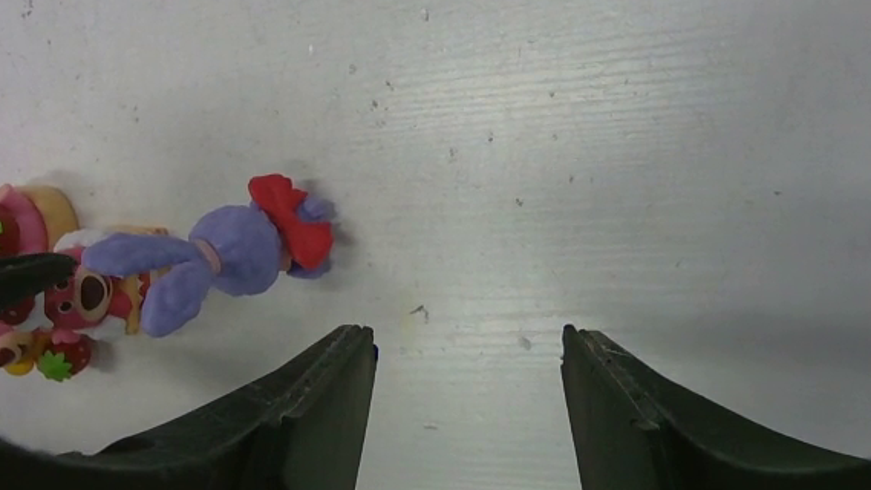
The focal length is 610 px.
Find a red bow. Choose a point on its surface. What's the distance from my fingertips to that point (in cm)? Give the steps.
Where the fingertips would meet: at (458, 308), depth ≈ 14.9 cm
Red bow: at (308, 241), depth ≈ 23.5 cm
Ahead = object depth - fingertip depth = 23.5 - 14.9 = 8.6 cm
Right of the fingertips ≈ -6.0 cm
Down from the fingertips ≈ -1.5 cm
Distance = sqrt(ahead^2 + right^2 + down^2) = sqrt(8.6^2 + (-6.0)^2 + (-1.5)^2) = 10.6 cm
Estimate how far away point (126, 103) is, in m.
0.290
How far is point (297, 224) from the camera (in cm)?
23.7
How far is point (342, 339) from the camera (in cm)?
12.3
